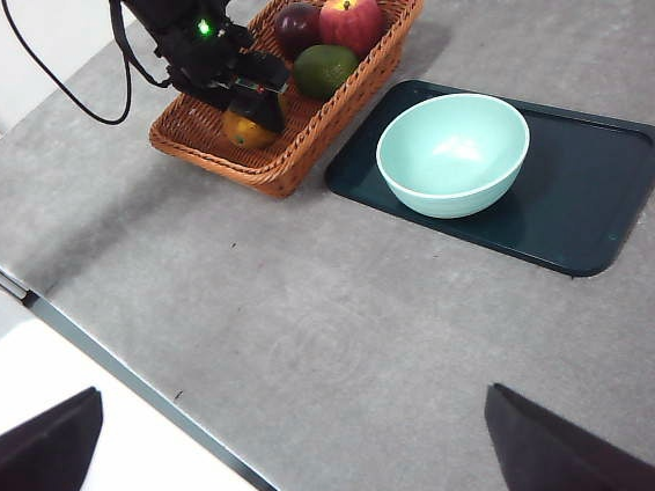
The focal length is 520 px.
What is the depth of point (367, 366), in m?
0.410
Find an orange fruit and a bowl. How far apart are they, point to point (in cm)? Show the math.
Orange fruit: at (244, 129), depth ≈ 53.7 cm
Bowl: at (451, 151), depth ≈ 48.6 cm
Offset across the image ≈ 20.0 cm
Depth offset = 53.7 - 48.6 = 5.1 cm
Total distance = √(offset across the image² + depth offset²) = √(20.0² + 5.1²) = 20.6 cm
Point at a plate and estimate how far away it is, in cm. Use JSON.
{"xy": [597, 197], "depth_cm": 42.8}
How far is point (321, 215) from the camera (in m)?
0.511
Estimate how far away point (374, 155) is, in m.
0.531
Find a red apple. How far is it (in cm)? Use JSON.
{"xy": [351, 21], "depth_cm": 54.9}
